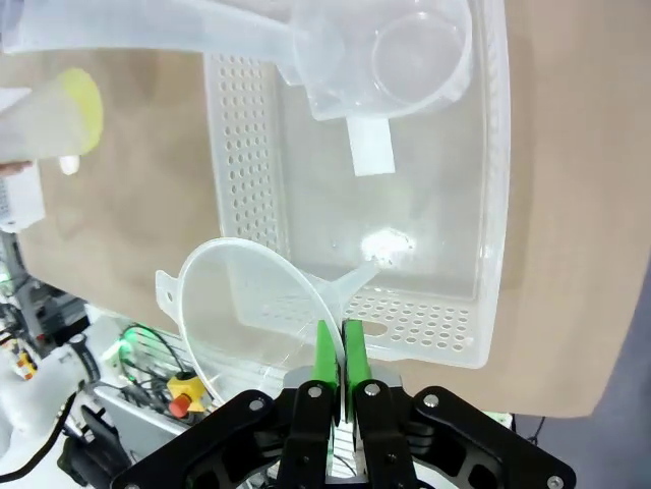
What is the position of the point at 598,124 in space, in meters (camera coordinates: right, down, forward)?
(0.209, -0.097, 0.219)

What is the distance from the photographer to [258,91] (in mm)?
302

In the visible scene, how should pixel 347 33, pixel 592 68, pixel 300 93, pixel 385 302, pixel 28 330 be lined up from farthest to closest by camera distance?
pixel 28 330 > pixel 385 302 > pixel 300 93 > pixel 347 33 > pixel 592 68

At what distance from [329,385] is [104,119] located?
501mm

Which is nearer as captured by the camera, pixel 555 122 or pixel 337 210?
pixel 555 122

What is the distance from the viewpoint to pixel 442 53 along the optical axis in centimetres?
25.2

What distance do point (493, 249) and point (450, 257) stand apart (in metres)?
0.087

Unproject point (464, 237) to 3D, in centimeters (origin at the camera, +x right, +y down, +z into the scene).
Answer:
(11.5, -1.1, 29.6)

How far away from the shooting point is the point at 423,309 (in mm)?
316

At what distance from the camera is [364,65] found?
0.280m

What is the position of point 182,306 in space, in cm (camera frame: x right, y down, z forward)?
(-7.3, 2.8, 17.2)

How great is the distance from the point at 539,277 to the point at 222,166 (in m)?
0.280

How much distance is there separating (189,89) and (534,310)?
410mm

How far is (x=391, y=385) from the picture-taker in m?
0.112

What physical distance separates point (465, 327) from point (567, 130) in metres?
0.178

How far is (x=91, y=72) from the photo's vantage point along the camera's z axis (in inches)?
16.14

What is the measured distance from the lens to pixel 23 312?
1.367 meters

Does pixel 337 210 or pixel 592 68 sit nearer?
pixel 592 68

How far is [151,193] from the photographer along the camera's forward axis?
0.428 meters

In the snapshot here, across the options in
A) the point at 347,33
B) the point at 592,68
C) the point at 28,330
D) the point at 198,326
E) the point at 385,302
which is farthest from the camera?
the point at 28,330

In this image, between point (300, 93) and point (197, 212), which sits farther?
point (197, 212)

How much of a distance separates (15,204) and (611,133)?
0.870 m

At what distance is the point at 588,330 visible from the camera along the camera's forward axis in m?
0.272
